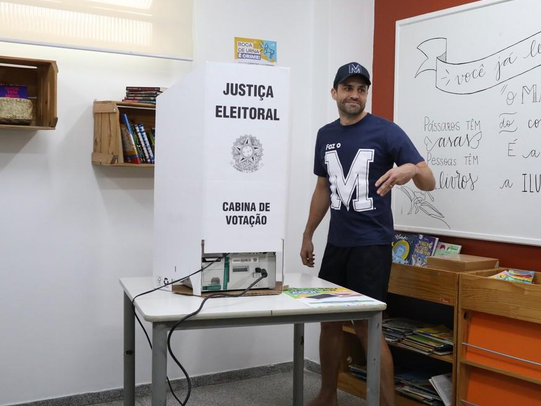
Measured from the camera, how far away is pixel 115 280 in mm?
3255

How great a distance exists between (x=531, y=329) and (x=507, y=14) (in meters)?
1.56

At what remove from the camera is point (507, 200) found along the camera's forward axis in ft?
9.62

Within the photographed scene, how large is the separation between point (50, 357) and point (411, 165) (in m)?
2.09

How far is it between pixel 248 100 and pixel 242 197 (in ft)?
1.09

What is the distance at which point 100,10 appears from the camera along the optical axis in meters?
3.07

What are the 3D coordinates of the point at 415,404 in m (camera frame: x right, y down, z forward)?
(0.73, 1.02, 2.97)

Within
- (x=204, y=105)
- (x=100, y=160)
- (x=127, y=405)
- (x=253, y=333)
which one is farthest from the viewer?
(x=253, y=333)

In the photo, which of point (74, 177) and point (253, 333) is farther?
point (253, 333)

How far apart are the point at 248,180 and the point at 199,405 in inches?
64.7

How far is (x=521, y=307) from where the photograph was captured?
2.46m

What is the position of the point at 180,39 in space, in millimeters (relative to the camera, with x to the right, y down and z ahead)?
(-497, -901, 3266)

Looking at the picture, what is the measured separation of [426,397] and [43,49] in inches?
103

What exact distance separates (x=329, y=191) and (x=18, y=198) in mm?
1582

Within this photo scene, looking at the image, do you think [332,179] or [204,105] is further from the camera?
[332,179]

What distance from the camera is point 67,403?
10.2 ft

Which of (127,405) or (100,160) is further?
(100,160)

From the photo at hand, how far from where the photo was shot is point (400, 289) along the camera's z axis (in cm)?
308

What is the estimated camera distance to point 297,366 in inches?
110

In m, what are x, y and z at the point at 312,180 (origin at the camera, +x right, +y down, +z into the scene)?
(0.27, -0.14, 3.80)

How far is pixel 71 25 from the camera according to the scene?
301 cm

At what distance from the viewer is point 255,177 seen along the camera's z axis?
2050 mm

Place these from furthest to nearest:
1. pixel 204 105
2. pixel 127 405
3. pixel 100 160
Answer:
pixel 100 160, pixel 127 405, pixel 204 105
